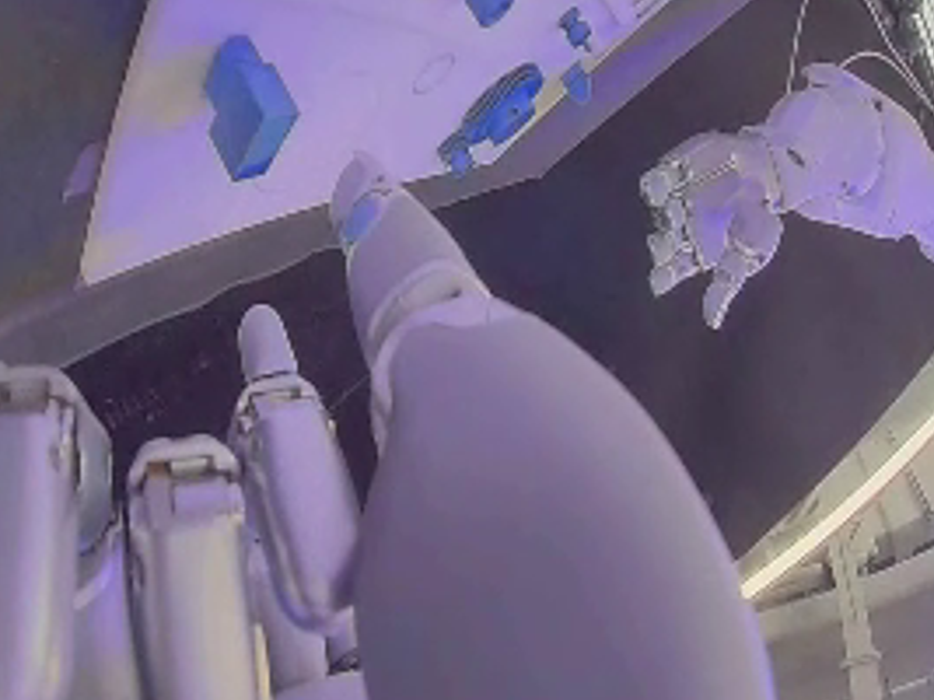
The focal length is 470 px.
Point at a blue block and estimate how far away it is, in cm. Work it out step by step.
Pixel: (250, 99)
Edge pixels: (218, 51), (271, 158)
Size in the image = √((271 - 218)² + (158 - 51)²) = 119 px
True size ≈ 2.8 cm
Distance = focal length · true size / size in the image = 470 · 2.8 / 119 = 11.1 cm
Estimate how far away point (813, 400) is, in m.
1.013
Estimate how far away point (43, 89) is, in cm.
8.1
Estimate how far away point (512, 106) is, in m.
0.268
